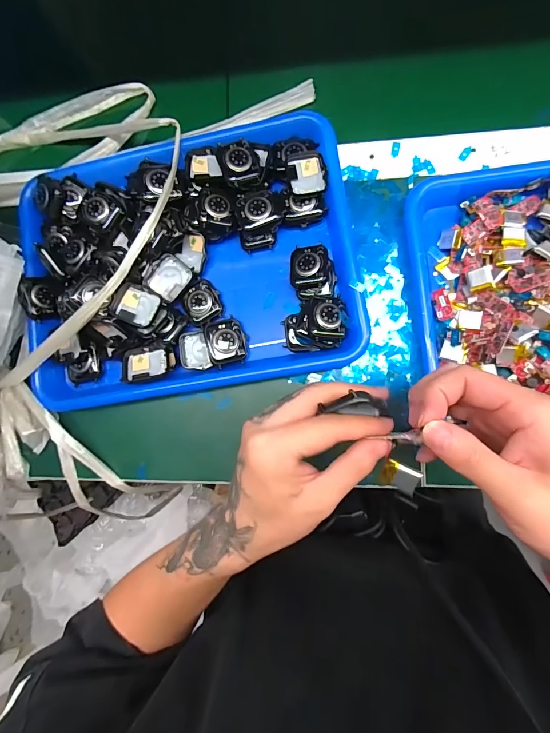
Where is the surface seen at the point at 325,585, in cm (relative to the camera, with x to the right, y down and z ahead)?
(4.5, 19.3, 32.3)

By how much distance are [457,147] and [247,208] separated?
8.51 inches

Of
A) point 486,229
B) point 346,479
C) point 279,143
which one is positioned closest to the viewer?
point 346,479

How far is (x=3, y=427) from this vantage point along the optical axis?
0.377 metres

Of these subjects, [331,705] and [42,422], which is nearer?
[331,705]

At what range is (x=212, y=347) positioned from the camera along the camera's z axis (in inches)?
13.33

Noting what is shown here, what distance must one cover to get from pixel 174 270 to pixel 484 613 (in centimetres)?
41.3

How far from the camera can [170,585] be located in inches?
10.55

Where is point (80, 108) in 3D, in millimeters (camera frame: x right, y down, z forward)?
(-221, -295, 388)

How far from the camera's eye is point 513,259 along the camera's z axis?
0.280 meters

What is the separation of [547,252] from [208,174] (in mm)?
314

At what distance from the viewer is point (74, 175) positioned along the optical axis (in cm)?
35.3

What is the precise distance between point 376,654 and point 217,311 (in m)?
0.307

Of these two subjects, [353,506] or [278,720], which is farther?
[353,506]

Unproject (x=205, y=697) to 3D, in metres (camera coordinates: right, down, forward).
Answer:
(-0.043, 0.208, 0.239)

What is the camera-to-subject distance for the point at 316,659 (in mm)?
262

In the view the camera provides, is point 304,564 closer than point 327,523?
Yes

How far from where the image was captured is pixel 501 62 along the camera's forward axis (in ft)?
1.126

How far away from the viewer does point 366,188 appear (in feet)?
1.106

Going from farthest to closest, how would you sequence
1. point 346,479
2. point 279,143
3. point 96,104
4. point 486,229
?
point 96,104, point 279,143, point 486,229, point 346,479

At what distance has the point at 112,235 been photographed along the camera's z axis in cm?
34.5

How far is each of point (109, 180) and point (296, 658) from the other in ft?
1.454

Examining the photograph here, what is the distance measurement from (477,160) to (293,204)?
0.186 m
